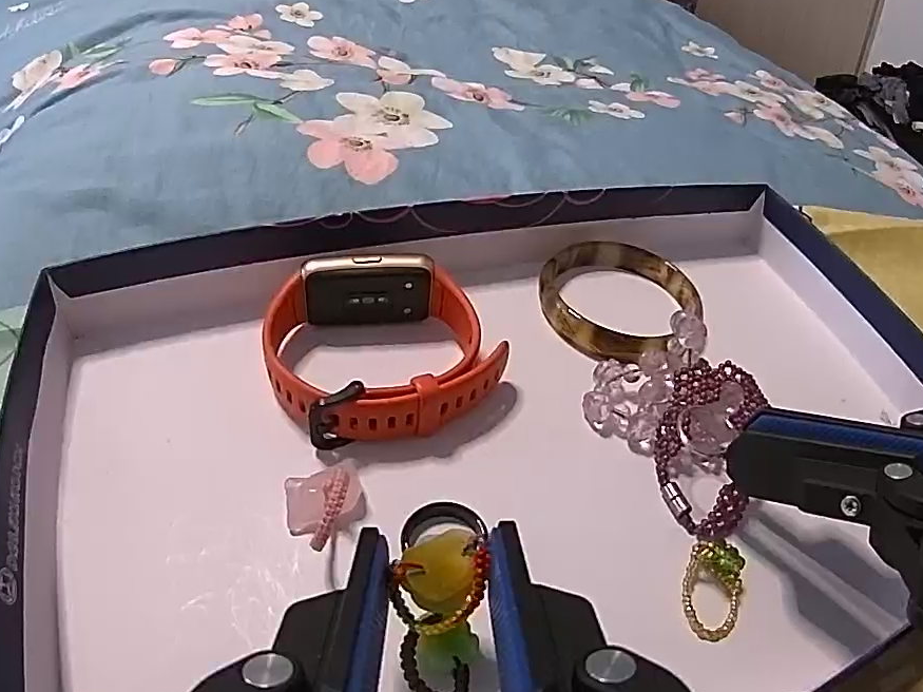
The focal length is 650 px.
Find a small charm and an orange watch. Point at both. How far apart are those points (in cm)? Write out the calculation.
Small charm: at (319, 501), depth: about 16.1 cm
Orange watch: at (335, 291), depth: about 20.5 cm
Difference in the image plane: about 5.9 cm
Depth difference = 20.5 - 16.1 = 4.4 cm
Total distance = sqrt(difference in the image plane^2 + depth difference^2) = sqrt(5.9^2 + 4.4^2) = 7.4 cm
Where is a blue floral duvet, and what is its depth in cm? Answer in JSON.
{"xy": [190, 68], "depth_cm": 49.6}
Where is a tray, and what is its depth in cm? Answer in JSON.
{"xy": [142, 558], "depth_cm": 15.3}
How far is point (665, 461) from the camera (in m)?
0.181
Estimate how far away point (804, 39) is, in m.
1.694
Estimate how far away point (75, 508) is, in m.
0.160
